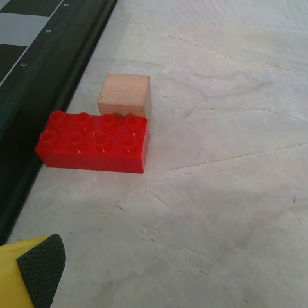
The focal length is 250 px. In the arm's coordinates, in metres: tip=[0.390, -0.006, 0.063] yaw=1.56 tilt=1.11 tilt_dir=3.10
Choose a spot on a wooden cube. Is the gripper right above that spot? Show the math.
Wooden cube: pixel (124, 95)
Where the gripper would land: (181, 277)
Error right in the image: about -0.039 m
Error up in the image: about 0.100 m
Image right, in the arm's axes = (cos(yaw), sin(yaw)) = (cos(1.56), sin(1.56)) = (0.011, 1.000)
Image up, in the arm's axes = (-sin(yaw), cos(yaw)) = (-1.000, 0.011)
Move = error right * image right + error up * image up = -0.039 * (0.011, 1.000) + 0.100 * (-1.000, 0.011) = (-0.100, -0.038) m
Goal = tip + move = (0.390, -0.006) + (-0.100, -0.038) = (0.290, -0.044) m
Distance to move = sqrt((-0.100)^2 + (-0.038)^2) = 0.107 m
Lined up (within 0.02 m)? 0.107 >= 0.02, so no
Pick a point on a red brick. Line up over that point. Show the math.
Red brick: pixel (93, 142)
Where the gripper would land: (181, 277)
Error right in the image: about -0.054 m
Error up in the image: about 0.069 m
Image right, in the arm's axes = (cos(yaw), sin(yaw)) = (cos(1.56), sin(1.56)) = (0.011, 1.000)
Image up, in the arm's axes = (-sin(yaw), cos(yaw)) = (-1.000, 0.011)
Move = error right * image right + error up * image up = -0.054 * (0.011, 1.000) + 0.069 * (-1.000, 0.011) = (-0.070, -0.053) m
Goal = tip + move = (0.390, -0.006) + (-0.070, -0.053) = (0.320, -0.059) m
Distance to move = sqrt((-0.070)^2 + (-0.053)^2) = 0.088 m
Lined up to begin with (within 0.02 m)? 0.088 >= 0.02, so no
